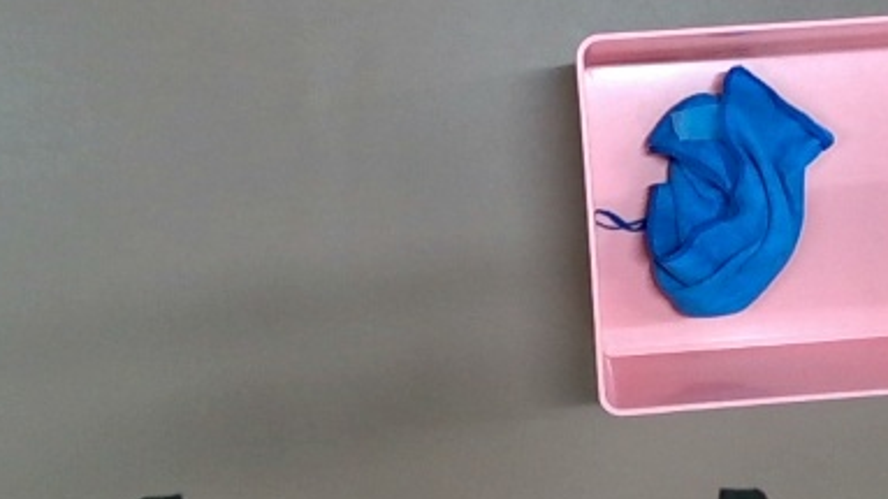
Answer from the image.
Q1. Please work out how wide the blue cloth is. Reply in plain English.
A1. The estimated width of the blue cloth is 12.9 cm.

